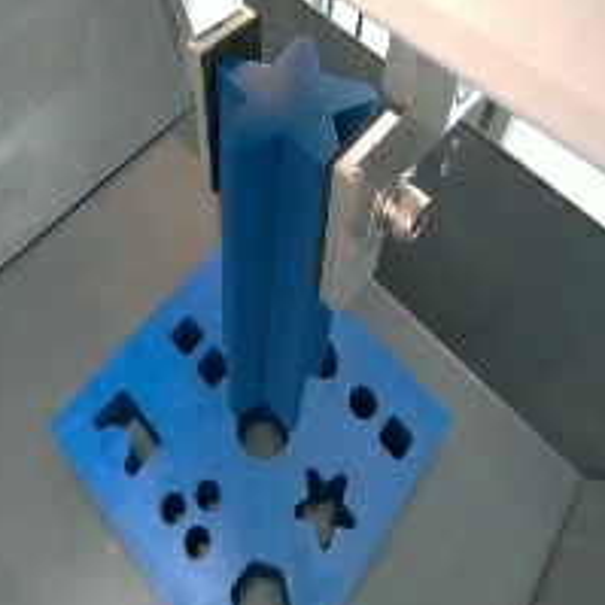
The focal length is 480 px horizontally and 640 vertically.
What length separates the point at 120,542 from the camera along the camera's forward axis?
14.64 inches

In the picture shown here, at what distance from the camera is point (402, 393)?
398 mm

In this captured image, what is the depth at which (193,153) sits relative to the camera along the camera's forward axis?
0.552 metres

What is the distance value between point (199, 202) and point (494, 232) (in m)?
0.299

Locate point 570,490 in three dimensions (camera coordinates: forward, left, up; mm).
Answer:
(432, -234, -124)

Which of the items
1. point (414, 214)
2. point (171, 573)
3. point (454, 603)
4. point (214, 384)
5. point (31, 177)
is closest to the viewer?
point (414, 214)

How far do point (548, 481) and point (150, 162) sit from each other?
47.3 cm

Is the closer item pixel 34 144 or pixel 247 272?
pixel 247 272

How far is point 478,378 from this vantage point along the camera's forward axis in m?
0.468

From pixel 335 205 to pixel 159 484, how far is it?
11.28 inches

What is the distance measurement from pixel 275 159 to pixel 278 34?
395mm

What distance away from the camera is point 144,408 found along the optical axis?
1.205ft

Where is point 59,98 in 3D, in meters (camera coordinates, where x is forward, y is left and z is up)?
(0.486, 0.260, 0.164)

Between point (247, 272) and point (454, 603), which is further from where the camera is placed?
point (454, 603)

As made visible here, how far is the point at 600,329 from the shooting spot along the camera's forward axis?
0.382 meters

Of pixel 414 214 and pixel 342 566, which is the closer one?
pixel 414 214

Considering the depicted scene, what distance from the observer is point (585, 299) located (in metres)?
0.382

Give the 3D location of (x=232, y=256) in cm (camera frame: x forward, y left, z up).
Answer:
(13.1, 2.0, 0.9)

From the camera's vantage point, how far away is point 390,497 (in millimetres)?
362

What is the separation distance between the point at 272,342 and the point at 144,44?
0.482 metres

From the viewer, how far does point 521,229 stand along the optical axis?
1.290 feet

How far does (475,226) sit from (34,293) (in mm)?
419

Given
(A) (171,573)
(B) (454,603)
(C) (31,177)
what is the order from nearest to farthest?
1. (A) (171,573)
2. (B) (454,603)
3. (C) (31,177)
